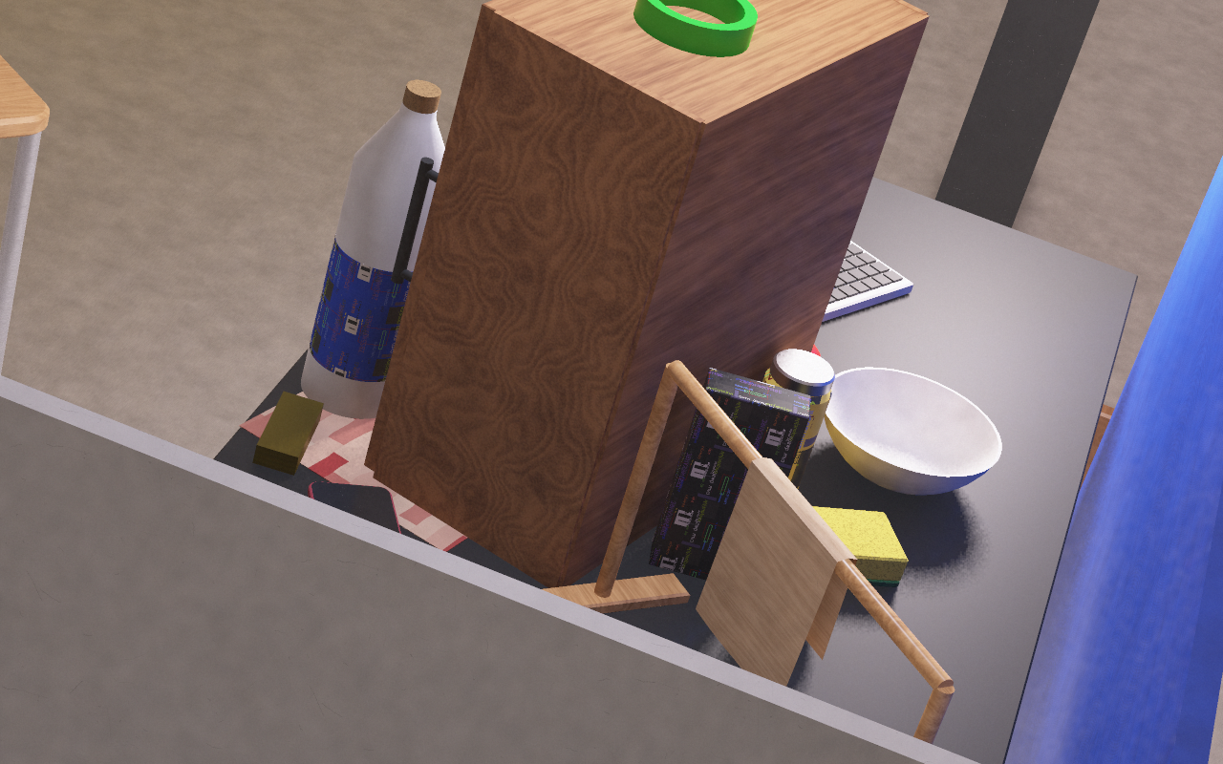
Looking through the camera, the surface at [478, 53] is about 2.15 meters away.
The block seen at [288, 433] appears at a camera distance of 2.34 meters.
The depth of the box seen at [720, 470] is 2.29 meters.
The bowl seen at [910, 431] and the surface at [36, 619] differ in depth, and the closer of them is the surface at [36, 619].
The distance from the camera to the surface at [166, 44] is 4.85 meters.
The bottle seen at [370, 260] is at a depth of 2.33 meters.
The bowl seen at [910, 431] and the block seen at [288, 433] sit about 0.64 meters from each other.
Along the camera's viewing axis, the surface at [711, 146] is 2.08 meters out.
